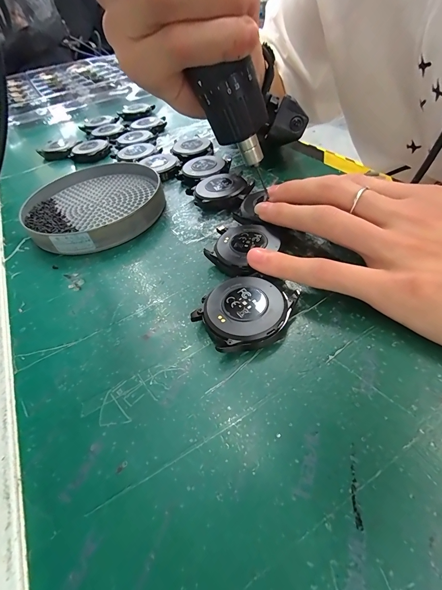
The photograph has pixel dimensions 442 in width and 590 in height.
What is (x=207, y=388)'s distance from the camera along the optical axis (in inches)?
5.23

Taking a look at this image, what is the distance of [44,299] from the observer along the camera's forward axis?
0.187 m

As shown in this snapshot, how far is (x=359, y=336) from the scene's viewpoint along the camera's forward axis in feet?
0.467

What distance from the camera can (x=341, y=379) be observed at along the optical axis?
5.07 inches

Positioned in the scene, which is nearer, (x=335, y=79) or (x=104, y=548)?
(x=104, y=548)

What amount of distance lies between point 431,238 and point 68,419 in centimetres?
18.8

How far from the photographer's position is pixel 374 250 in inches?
5.75

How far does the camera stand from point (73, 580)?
93 mm

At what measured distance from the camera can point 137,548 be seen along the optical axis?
9.7 centimetres

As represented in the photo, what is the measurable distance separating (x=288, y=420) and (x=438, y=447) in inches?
2.13

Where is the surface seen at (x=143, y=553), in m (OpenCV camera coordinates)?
(-0.026, 0.087, 0.096)

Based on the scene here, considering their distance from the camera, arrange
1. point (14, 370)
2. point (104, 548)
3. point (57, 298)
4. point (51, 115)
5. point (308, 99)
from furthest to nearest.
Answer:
point (51, 115) > point (308, 99) > point (57, 298) > point (14, 370) > point (104, 548)

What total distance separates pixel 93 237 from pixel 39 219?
60 millimetres

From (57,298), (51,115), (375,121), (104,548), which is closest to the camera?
(104,548)

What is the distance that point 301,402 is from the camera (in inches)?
4.89

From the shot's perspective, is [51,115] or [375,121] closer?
[375,121]

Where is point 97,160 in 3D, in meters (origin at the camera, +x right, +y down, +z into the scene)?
(-0.146, -0.158, 0.337)

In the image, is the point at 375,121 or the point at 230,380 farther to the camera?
the point at 375,121

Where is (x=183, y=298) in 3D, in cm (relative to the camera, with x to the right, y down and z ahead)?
(-2.3, 0.2, 17.4)

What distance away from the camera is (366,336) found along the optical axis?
0.466 ft

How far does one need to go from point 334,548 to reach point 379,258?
4.73 inches

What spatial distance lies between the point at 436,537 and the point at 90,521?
11.6 centimetres
